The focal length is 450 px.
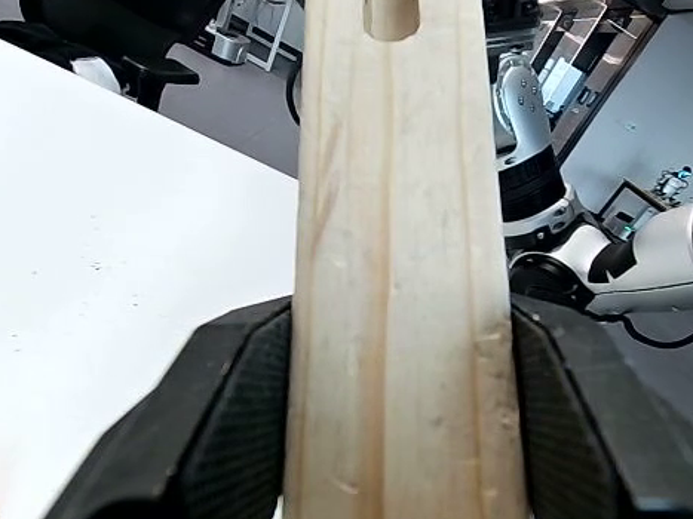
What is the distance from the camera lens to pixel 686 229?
28.5cm

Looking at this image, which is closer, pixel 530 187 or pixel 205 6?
pixel 530 187

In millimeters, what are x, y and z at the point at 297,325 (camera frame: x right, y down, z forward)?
(-9, 12, 83)

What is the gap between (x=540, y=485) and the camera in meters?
0.065

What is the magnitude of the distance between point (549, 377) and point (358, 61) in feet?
0.249

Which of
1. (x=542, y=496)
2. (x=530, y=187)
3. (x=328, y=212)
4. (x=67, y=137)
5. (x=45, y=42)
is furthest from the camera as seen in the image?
(x=45, y=42)

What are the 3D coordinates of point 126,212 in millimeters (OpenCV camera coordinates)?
(-196, -42, 434)

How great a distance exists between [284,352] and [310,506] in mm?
26

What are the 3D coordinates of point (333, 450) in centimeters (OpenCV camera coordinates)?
(-0.2, 3.2, 7.5)

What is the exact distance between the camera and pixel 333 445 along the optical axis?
0.075 m

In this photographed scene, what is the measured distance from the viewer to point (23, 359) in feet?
0.920

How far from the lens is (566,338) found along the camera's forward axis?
6.4 cm

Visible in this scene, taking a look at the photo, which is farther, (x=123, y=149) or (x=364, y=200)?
(x=123, y=149)

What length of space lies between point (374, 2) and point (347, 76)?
0.079ft

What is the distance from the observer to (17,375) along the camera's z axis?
270 mm

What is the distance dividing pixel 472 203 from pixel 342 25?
0.051 meters

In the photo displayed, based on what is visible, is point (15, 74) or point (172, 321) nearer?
point (172, 321)

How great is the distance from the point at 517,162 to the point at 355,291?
0.259m

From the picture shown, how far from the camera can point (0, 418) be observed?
24.8cm

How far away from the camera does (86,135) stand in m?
0.516

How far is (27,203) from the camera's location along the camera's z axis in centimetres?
39.2

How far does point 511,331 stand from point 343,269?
0.107 ft

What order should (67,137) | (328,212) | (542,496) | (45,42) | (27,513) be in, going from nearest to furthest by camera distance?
(542,496)
(328,212)
(27,513)
(67,137)
(45,42)
